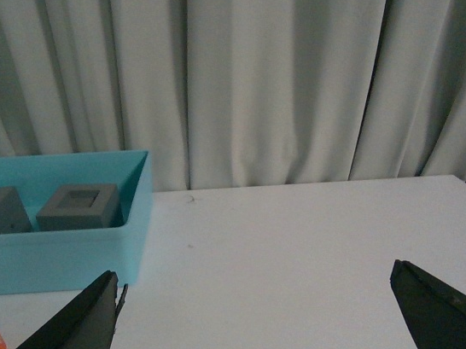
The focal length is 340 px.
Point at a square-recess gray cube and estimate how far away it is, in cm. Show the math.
Position in the image: (89, 206)
Opposite edges: (42, 208), (119, 204)
Size in the image = sqrt((119 - 42)^2 + (208 - 204)^2) = 77 px
Real size: about 11.2 cm
Distance = focal length * real size / size in the image = 340 * 11.2 / 77 = 49.5 cm
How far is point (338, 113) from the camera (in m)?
0.607
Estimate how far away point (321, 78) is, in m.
0.568
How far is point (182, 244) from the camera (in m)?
0.538
